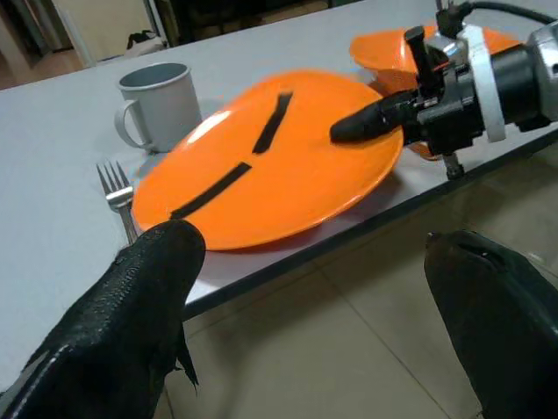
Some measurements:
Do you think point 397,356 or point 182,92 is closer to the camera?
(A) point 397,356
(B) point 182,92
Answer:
(B)
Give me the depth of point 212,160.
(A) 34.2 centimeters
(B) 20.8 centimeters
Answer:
(A)
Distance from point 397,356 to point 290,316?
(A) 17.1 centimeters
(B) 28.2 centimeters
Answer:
(B)
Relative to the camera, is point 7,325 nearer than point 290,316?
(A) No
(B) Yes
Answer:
(B)
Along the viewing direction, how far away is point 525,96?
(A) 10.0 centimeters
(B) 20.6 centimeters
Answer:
(B)
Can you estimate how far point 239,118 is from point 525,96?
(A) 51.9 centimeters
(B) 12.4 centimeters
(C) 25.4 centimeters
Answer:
(C)
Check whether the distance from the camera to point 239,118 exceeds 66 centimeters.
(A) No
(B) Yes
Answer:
(A)
